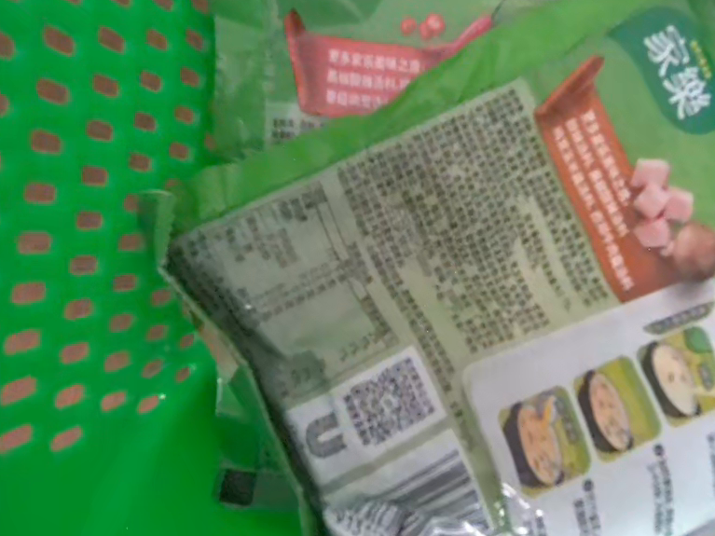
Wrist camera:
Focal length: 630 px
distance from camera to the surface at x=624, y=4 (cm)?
12.6 centimetres
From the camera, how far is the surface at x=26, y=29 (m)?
0.094 metres
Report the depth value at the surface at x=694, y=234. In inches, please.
5.0 inches
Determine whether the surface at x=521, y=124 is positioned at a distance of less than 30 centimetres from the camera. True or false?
True
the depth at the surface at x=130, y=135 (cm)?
12.1 centimetres
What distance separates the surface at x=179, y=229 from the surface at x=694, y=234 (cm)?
10.6 centimetres
